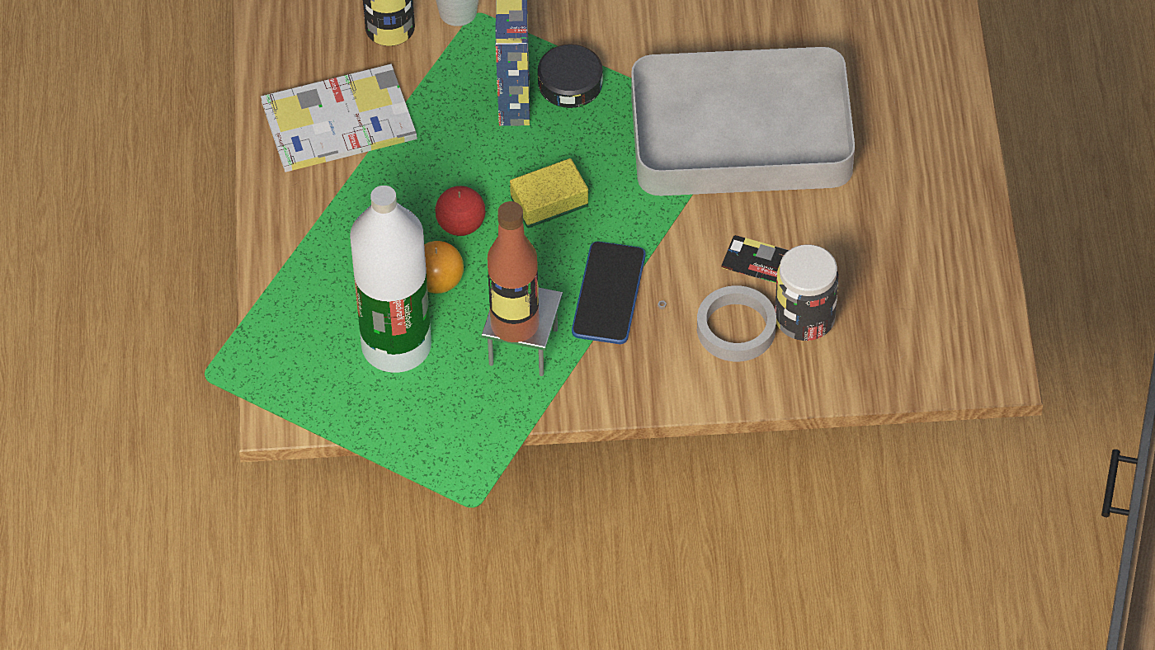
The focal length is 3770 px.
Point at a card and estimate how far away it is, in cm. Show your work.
Location: (753, 258)
Edge pixels: (727, 251), (779, 265)
Size in pixels = √((779 − 727)² + (265 − 251)²) = 54 px
Physical size ≈ 7.0 cm
Depth = focal length × physical size / size in pixels = 3770 × 7.0 / 54 = 488.7 cm
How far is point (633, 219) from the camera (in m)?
4.831
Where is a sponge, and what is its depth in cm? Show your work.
Location: (549, 192)
Edge pixels: (540, 169), (558, 217)
Size in pixels = √((558 − 540)² + (217 − 169)²) = 51 px
Physical size ≈ 6.6 cm
Depth = focal length × physical size / size in pixels = 3770 × 6.6 / 51 = 487.9 cm
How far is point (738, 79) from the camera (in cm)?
495.4
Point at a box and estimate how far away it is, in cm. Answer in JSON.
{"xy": [512, 62], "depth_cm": 480.8}
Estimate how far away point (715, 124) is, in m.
4.912
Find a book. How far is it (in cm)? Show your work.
Location: (338, 118)
Edge pixels: (272, 134), (404, 101)
Size in pixels = √((404 − 272)² + (134 − 101)²) = 136 px
Physical size ≈ 17.8 cm
Depth = focal length × physical size / size in pixels = 3770 × 17.8 / 136 = 493.4 cm
